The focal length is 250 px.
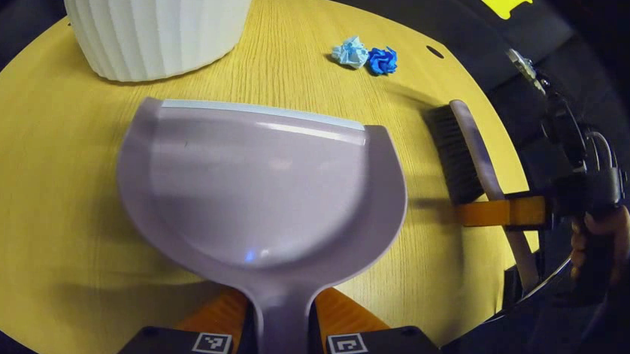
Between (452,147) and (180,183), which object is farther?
(452,147)

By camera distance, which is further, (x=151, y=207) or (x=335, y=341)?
(x=151, y=207)

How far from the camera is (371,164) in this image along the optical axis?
0.599 feet

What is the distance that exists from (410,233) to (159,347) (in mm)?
201

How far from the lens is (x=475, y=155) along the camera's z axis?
21.1 centimetres

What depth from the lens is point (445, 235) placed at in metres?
0.211

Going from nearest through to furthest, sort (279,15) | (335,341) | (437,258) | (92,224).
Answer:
1. (335,341)
2. (92,224)
3. (437,258)
4. (279,15)

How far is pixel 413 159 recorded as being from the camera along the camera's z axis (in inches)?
9.28

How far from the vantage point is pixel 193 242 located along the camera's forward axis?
12.9 centimetres

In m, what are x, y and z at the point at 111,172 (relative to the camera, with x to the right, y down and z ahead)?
(-0.144, -0.008, 0.127)

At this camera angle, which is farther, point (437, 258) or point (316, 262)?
point (437, 258)

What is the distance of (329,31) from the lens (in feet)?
1.015

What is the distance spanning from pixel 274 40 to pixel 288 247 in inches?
10.63

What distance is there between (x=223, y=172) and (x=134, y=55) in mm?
139

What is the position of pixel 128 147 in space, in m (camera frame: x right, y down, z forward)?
(-0.115, -0.024, 0.117)

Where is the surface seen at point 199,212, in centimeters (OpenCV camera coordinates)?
(-7.2, 2.5, 13.7)

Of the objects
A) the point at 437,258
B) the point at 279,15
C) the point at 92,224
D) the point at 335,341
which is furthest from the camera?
the point at 279,15

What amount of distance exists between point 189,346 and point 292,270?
84 millimetres

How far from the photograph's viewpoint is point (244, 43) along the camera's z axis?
0.233 m

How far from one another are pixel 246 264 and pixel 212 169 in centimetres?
7.4

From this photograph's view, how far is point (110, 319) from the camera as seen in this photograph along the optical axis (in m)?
0.084

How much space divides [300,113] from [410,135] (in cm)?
14.2

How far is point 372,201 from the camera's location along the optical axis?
0.168 metres
